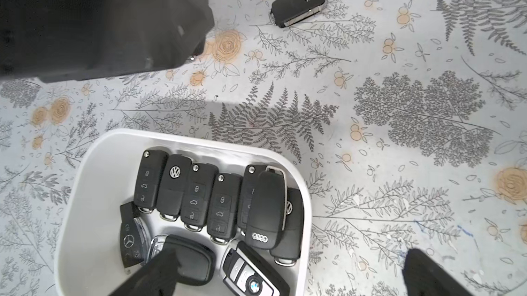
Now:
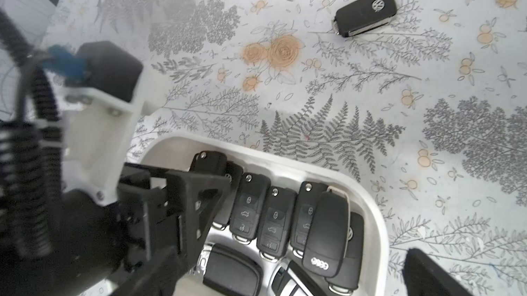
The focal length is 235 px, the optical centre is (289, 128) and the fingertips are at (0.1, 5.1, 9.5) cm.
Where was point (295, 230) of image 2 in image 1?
[241, 211]
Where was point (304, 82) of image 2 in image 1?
[247, 73]
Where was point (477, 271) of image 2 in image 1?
[404, 228]
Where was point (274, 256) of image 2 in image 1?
[224, 238]
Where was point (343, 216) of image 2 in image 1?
[280, 192]
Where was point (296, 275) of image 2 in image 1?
[244, 254]
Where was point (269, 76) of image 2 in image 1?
[215, 70]
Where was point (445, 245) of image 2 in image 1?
[377, 209]
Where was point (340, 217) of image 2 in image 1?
[276, 192]
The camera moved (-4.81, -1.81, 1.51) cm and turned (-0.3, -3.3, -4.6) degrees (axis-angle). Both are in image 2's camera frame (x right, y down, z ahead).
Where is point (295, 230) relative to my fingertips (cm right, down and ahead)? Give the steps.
Match in image 1: (241, 211)
Lens distortion: small
With the camera's turn undone = (241, 211) rotated by (0.3, 3.3, 4.6) degrees = (249, 205)
Shift in x = 249 − 295 = -46 px
Pixels from centre = 249 − 289 = -40 px
Depth = (focal length × move right − pixels from centre × move ahead) / shift = (235 × (-4.81) − (-40) × 1.51) / (-46) = (-1130.35 − (-60.4)) / (-46) = -1069.95 / (-46) = 23.3 cm
Right of the camera ≈ 0.6 cm
Down from the camera ≈ 9.5 cm
Offset = (right, down, depth) − fingertips = (0.6, 9.5, 23.3) − (0.1, 5.1, 9.5) = (0.5, 4.4, 13.8) cm
Would closing now pinch that exact spot? no
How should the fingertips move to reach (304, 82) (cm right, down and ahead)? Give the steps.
Match in image 1: (247, 73)
Lens distortion: small
With the camera's turn undone = (247, 73) rotated by (0.3, 3.3, 4.6) degrees = (265, 70)
Shift in x = 265 − 304 = -39 px
Pixels from centre = 265 − 289 = -24 px
Depth = (focal length × move right − pixels from centre × move ahead) / shift = (235 × (-4.81) − (-24) × 1.51) / (-39) = (-1130.35 − (-36.24)) / (-39) = -1094.11 / (-39) = 28.1 cm
Right of the camera ≈ 1.7 cm
Down from the camera ≈ -5.1 cm
Offset = (right, down, depth) − fingertips = (1.7, -5.1, 28.1) − (0.1, 5.1, 9.5) = (1.6, -10.2, 18.6) cm
Would closing now pinch that exact spot? no
